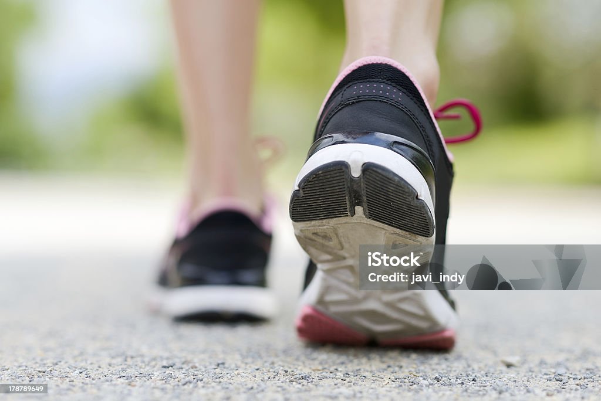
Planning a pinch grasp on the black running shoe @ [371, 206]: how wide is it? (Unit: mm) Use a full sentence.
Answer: The true width of the black running shoe @ [371, 206] is 82 mm.
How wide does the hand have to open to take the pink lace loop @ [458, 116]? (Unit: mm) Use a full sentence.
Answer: In reality, the pink lace loop @ [458, 116] is 27 mm wide.
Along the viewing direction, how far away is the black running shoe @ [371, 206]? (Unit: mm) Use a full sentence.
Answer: The black running shoe @ [371, 206] appears at a camera distance of 462 mm.
